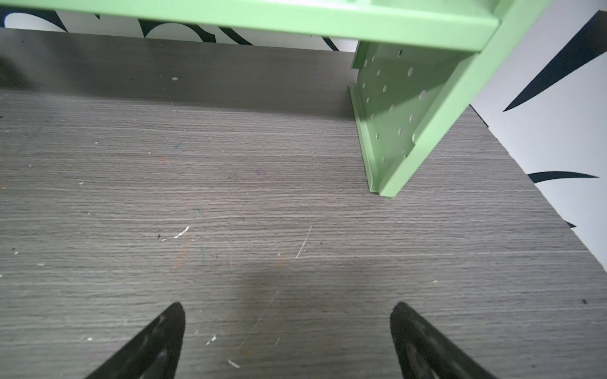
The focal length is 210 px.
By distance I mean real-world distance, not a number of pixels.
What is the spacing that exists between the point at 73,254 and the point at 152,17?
15.4 centimetres

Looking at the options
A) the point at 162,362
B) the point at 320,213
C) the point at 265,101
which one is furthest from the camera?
the point at 265,101

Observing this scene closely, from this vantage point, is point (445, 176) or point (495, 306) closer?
point (495, 306)

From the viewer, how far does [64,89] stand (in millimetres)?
251

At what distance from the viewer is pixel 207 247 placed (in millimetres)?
155

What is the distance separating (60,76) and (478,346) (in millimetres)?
481

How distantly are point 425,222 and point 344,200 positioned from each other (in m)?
0.069

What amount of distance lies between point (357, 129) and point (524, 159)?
23.9 centimetres

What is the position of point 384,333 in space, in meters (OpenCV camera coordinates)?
(0.058, 0.083, 0.132)

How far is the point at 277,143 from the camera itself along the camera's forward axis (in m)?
0.222

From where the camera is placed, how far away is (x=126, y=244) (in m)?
0.153

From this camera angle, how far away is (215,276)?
0.144 m

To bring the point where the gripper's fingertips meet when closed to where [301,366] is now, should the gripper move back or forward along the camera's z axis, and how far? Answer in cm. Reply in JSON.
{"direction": "forward", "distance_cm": 2.6}

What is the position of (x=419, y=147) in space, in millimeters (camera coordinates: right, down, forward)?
(84, -27, 138)

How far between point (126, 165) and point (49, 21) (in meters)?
0.378

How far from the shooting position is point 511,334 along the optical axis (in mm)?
137

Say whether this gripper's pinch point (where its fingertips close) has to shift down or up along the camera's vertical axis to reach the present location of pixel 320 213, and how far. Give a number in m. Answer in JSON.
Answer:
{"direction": "up", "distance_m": 0.033}

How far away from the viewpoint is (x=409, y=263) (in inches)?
6.24

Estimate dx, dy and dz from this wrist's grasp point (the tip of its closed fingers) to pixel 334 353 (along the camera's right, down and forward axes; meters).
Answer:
(0.027, 0.039, 0.030)

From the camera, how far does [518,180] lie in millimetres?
217

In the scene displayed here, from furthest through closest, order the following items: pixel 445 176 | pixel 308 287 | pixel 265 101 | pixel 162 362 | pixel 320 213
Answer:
pixel 265 101 > pixel 445 176 > pixel 320 213 > pixel 308 287 > pixel 162 362

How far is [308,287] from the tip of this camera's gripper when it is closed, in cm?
5.3

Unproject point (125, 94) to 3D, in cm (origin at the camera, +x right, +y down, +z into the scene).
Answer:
(-19.7, -10.9, 25.3)

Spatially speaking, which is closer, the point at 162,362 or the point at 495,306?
the point at 162,362

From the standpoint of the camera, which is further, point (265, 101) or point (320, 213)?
point (265, 101)

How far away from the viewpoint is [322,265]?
0.503 feet

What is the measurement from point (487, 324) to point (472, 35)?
160mm
